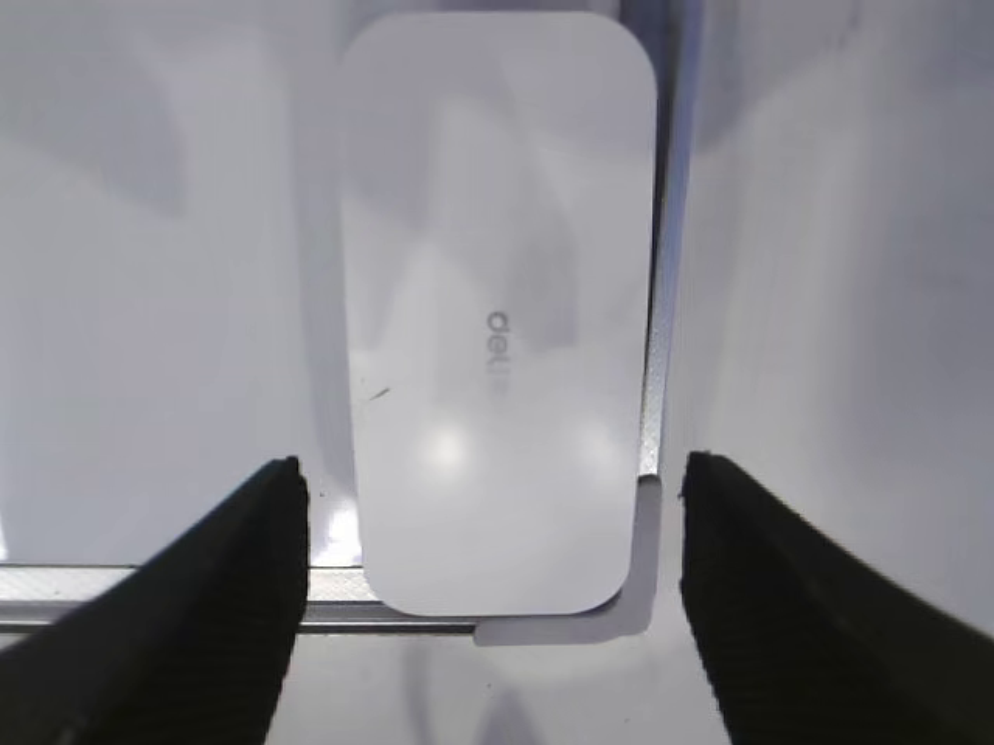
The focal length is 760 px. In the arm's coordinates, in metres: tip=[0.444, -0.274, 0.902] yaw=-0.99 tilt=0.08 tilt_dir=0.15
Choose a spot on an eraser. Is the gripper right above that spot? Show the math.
Eraser: pixel (494, 309)
Spot straight below the gripper: (483, 402)
Gap right in the picture ≈ 0.002 m
Gap up in the picture ≈ 0.020 m
Picture right, in the arm's axes = (cos(yaw), sin(yaw)) = (cos(-0.99), sin(-0.99)) = (0.549, -0.836)
Picture up, in the arm's axes = (-sin(yaw), cos(yaw)) = (0.836, 0.549)
Move = gap right × picture right + gap up × picture up = 0.002 × (0.549, -0.836) + 0.020 × (0.836, 0.549) = (0.018, 0.009) m
New position = tip + move = (0.444, -0.274) + (0.018, 0.009) = (0.462, -0.265) m
Distance to move = √(0.018² + 0.009²) = 0.02012 m
Lined up (within 0.02 m)? 0.02012 ≥ 0.02, so no
